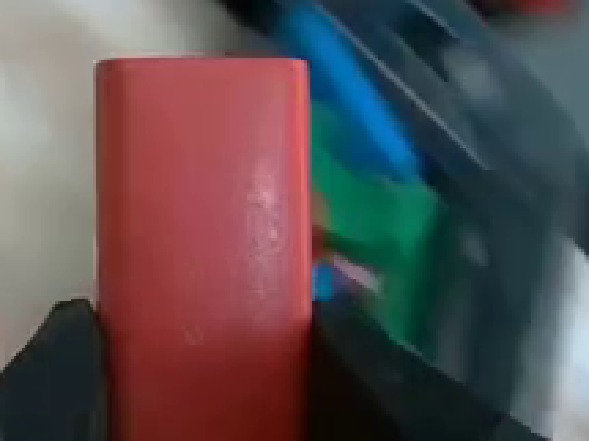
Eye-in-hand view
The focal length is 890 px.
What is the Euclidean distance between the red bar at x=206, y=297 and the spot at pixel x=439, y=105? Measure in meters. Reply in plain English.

Around 0.282 m.

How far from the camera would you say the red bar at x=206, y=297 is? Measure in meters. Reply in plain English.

Its depth is about 0.093 m.

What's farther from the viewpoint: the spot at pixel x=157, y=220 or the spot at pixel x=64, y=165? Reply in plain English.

The spot at pixel x=64, y=165.

